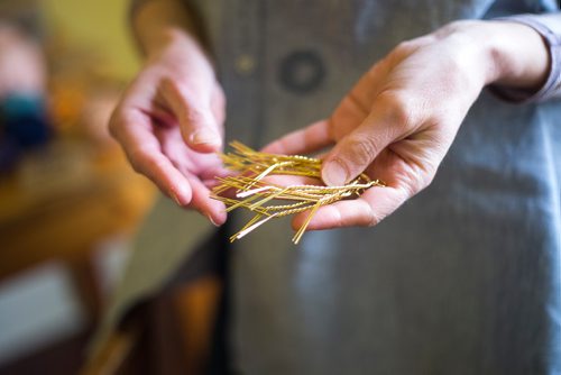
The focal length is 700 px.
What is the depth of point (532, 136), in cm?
36.5
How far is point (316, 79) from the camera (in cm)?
41.8
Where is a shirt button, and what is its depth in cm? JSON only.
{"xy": [302, 72], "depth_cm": 42.1}
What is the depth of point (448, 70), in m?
0.324
